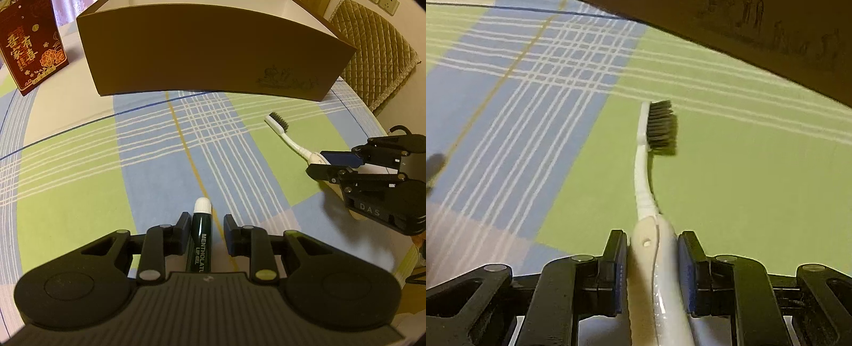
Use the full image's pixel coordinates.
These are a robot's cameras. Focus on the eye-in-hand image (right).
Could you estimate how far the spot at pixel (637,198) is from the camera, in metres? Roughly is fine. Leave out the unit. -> 0.18
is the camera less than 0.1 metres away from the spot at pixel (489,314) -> Yep
